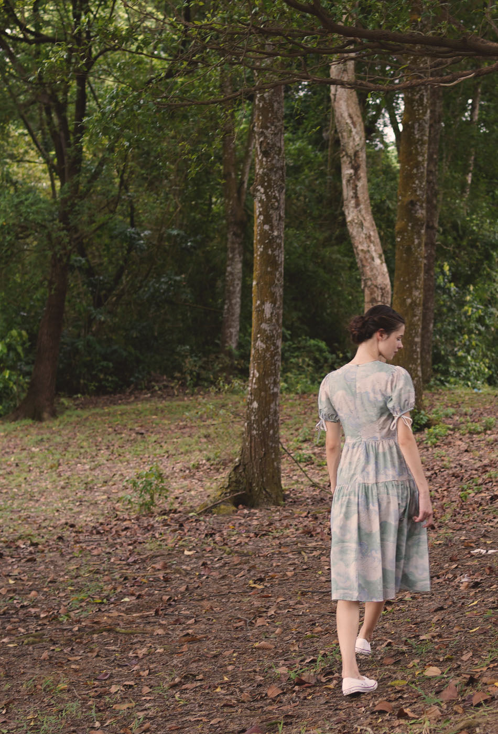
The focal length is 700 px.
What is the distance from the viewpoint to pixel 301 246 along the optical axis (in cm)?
1980

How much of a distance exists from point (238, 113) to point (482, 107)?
51.0ft

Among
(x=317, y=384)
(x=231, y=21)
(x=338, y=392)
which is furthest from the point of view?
(x=317, y=384)

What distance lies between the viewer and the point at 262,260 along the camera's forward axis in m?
8.16

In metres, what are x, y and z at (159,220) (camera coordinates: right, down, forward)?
(-2.51, -4.11, 19.77)

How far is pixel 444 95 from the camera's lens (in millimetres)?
18375

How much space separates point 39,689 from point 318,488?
5.26m

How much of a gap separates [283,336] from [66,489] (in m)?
9.88

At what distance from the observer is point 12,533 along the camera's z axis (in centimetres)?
840

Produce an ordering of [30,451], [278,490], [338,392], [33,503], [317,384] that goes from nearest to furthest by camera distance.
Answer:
[338,392]
[278,490]
[33,503]
[30,451]
[317,384]

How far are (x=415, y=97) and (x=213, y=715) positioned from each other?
30.8 ft

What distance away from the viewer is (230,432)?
11.9m

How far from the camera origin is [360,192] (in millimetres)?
11930

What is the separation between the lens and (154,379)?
20438mm

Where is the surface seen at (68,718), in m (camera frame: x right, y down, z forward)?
(-1.06, 2.07, 4.15)

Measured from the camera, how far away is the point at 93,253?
20281 mm

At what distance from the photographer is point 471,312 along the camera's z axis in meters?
19.4

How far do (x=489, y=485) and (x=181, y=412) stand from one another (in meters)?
9.19

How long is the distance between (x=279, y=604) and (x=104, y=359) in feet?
50.4

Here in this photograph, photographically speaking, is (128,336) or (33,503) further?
(128,336)

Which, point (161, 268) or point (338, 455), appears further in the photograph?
point (161, 268)

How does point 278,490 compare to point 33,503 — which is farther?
point 33,503

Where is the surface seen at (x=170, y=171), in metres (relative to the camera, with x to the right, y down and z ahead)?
(-1.96, -4.85, 17.48)
